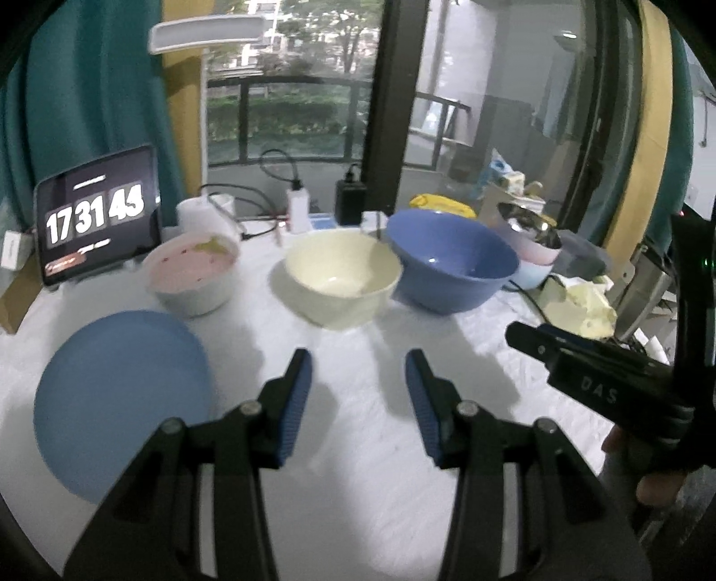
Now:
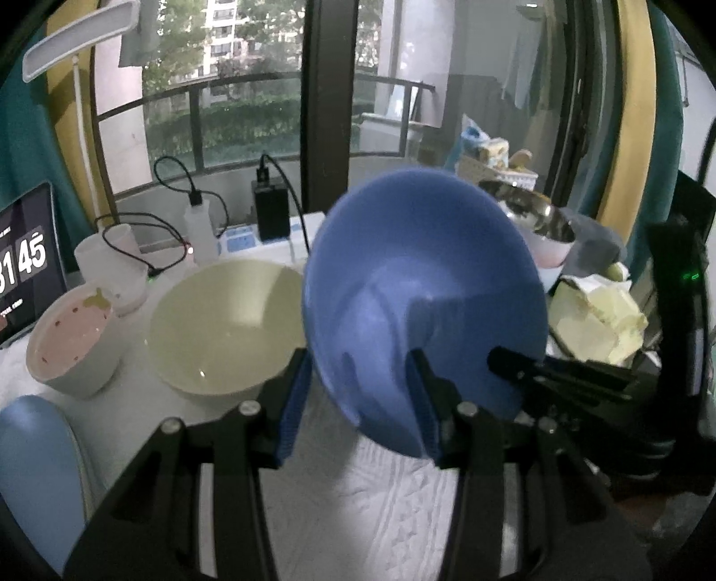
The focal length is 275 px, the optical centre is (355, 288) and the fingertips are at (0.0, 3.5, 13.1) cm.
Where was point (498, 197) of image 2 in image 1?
[511, 215]
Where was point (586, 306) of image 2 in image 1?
[565, 293]
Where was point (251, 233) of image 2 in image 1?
[330, 218]
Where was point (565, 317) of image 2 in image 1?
[551, 302]
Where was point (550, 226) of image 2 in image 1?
[546, 239]
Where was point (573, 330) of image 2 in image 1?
[557, 311]
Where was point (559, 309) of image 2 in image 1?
[547, 296]
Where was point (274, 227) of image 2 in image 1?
[350, 217]
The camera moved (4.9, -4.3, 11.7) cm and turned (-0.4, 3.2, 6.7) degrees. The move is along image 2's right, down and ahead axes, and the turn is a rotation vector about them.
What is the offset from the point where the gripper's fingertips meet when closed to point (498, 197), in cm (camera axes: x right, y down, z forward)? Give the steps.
In image 1: (511, 215)
Lens distortion: too large to triangulate
Depth by eye ≈ 25.3 cm
Right of the camera ≈ 15.2 cm
Down from the camera ≈ -9.7 cm
From the fingertips = (right, down, depth) - fingertips = (15.2, -9.7, 25.3) - (0.0, 3.5, 13.1) = (15.2, -13.2, 12.2) cm
Is that point where the fingertips would close? no
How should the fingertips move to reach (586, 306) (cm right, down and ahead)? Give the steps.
In image 1: (565, 293)
Lens distortion: large, but it has little effect on this depth
Corrected for the turn = (565, 293) rotated by (0.4, -3.2, -6.7) degrees = (541, 268)
Shift in x = 541 - 586 = -45 px
Pixels from centre = 541 - 355 = 186 px
Depth = (focal length * move right - pixels from centre * move ahead) / shift = (275 * 4.9 - 186 * 11.7) / (-45) = (1347.5 - 2176.2) / (-45) = -828.7 / (-45) = 18.4 cm
Right of the camera ≈ 20.9 cm
Down from the camera ≈ 1.6 cm
From the fingertips = (right, down, depth) - fingertips = (20.9, 1.6, 18.4) - (0.0, 3.5, 13.1) = (20.9, -1.9, 5.3) cm
Is that point where the fingertips would close? no
